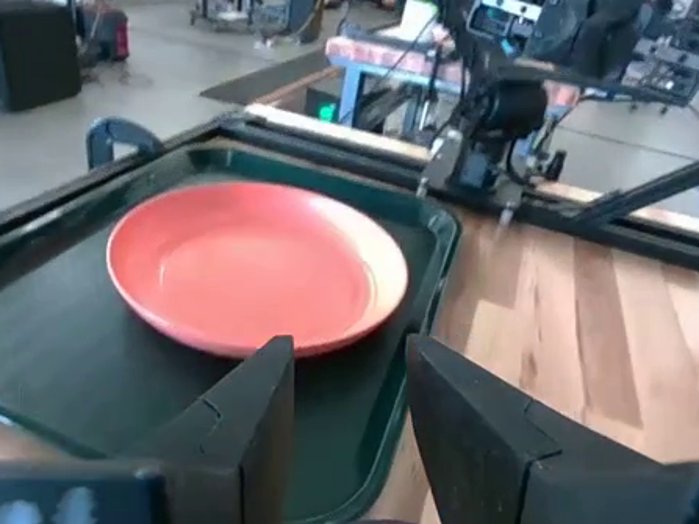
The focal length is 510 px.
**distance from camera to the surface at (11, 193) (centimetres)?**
222.1 centimetres

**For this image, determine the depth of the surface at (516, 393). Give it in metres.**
0.079 metres

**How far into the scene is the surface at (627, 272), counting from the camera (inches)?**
23.2 inches

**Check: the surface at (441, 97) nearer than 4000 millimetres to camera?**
yes

